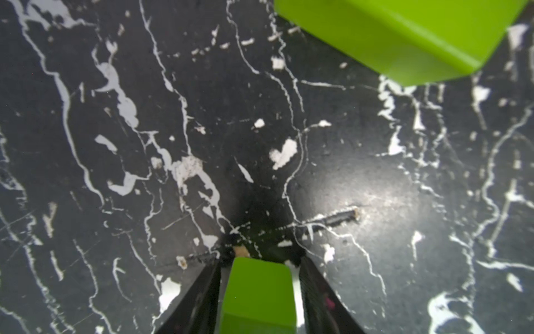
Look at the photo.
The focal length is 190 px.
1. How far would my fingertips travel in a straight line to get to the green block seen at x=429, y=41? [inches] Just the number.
4.0
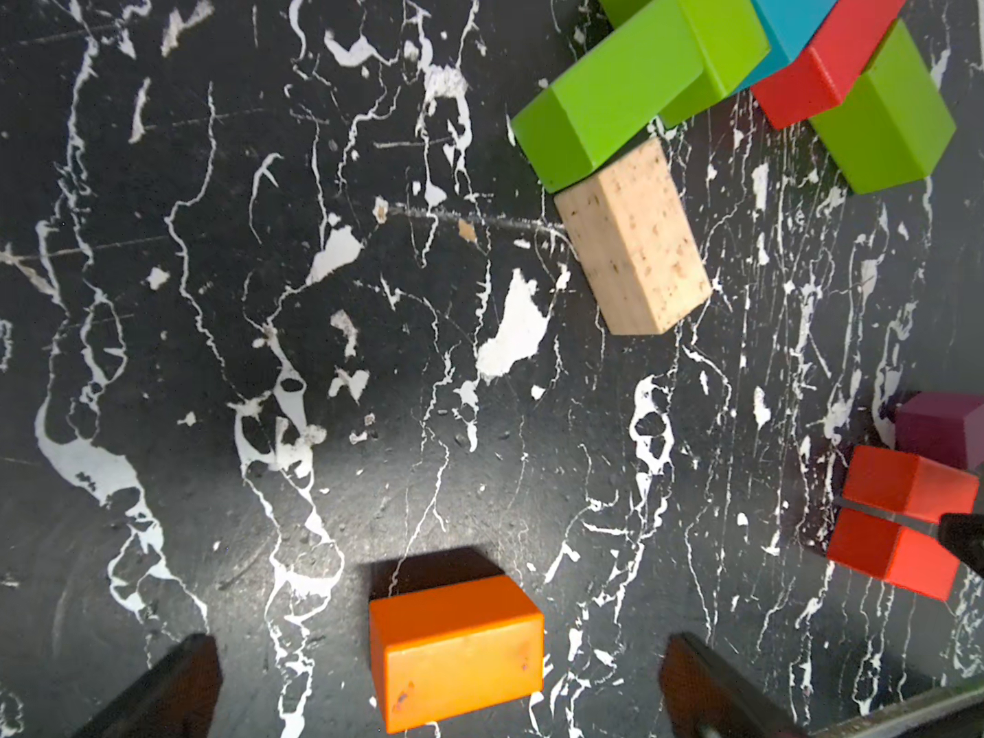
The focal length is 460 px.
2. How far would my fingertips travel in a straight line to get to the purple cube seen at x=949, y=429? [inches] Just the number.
12.0
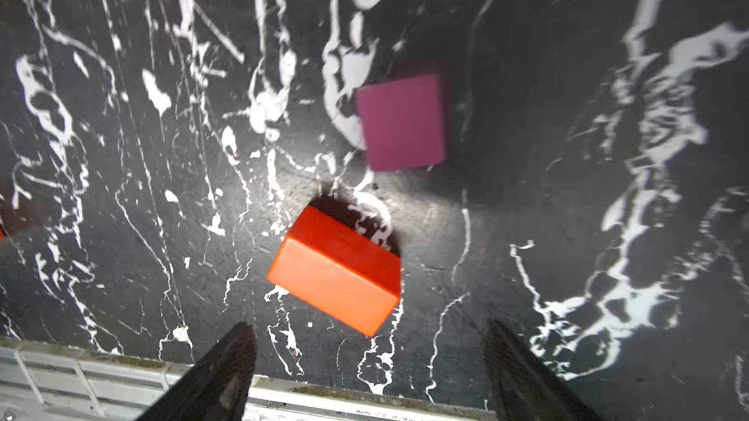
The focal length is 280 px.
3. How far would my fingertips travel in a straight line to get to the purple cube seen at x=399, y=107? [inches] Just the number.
2.9
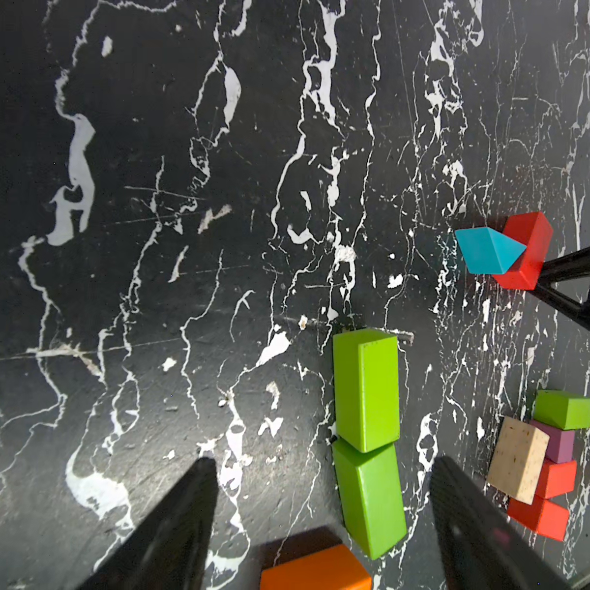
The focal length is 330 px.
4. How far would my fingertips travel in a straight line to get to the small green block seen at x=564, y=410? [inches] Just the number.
12.8
